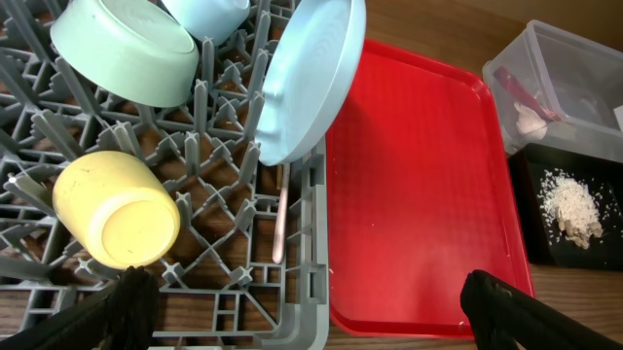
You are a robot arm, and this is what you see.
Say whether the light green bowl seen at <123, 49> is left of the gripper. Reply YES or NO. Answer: YES
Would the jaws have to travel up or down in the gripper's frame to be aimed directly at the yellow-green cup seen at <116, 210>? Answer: down
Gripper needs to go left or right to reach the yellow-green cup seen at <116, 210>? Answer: left
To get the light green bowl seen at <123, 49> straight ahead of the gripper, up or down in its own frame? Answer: up
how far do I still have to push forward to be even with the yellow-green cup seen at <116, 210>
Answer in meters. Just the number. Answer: 0.095
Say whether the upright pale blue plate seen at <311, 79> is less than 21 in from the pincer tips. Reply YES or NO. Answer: YES
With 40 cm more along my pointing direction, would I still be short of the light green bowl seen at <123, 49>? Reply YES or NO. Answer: NO
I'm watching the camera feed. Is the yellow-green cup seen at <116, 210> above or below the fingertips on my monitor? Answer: above
